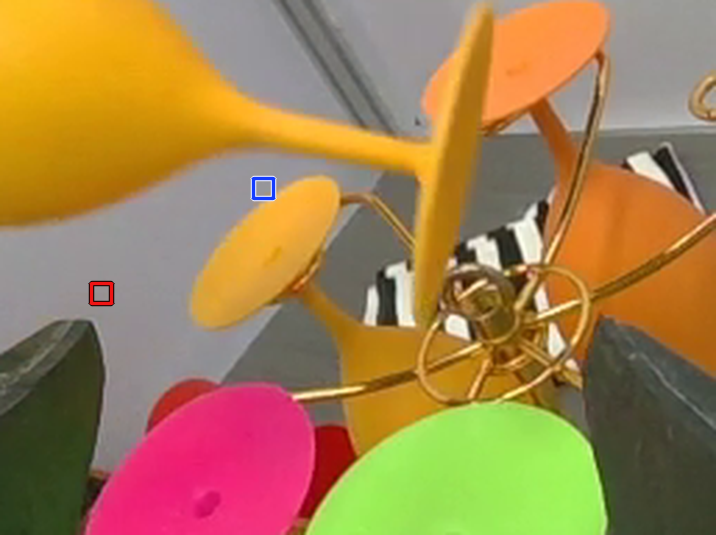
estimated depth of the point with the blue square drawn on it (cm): 107.8
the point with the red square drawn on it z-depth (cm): 96.6
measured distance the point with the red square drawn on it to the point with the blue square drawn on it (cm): 20.1
